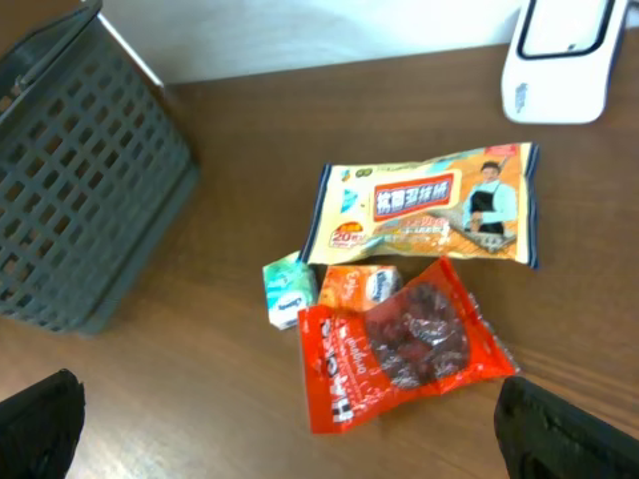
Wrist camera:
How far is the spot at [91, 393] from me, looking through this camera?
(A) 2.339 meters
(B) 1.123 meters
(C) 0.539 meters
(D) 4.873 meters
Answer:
(C)
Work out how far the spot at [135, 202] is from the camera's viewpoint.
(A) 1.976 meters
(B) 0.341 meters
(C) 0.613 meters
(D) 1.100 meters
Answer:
(C)
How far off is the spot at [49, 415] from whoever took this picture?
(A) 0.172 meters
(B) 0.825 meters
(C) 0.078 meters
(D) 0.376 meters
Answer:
(C)
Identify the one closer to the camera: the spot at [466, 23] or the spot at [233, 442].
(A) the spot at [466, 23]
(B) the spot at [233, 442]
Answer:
(B)
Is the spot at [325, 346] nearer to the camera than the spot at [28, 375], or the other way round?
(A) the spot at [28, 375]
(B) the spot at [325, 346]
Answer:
(B)
